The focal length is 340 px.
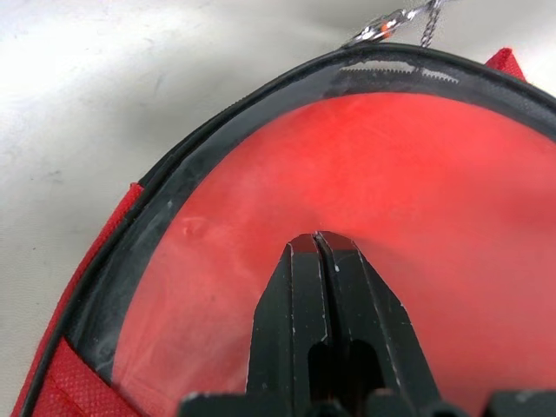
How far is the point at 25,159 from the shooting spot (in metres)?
0.129

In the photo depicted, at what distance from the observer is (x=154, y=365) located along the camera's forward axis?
0.292ft

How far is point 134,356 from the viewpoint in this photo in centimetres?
8.9

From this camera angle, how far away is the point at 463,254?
4.06 inches

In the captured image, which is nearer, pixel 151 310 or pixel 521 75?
pixel 151 310

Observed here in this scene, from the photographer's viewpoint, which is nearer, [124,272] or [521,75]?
[124,272]

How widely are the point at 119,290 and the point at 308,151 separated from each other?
7.2 centimetres

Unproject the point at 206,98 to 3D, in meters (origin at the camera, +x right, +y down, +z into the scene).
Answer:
(-0.027, -0.045, 0.139)

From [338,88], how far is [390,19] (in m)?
0.051

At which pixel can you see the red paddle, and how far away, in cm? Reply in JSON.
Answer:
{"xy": [347, 199], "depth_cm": 11.1}

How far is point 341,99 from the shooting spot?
0.123 m

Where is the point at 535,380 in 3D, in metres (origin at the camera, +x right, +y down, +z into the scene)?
(0.070, 0.046, 0.090)

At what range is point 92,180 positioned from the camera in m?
0.125

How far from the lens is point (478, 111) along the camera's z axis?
125 mm

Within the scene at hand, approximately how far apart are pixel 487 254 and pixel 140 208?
0.348 feet

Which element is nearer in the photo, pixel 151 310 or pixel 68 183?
pixel 151 310

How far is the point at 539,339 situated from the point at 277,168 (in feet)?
0.294

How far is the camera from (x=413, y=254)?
10.3 cm
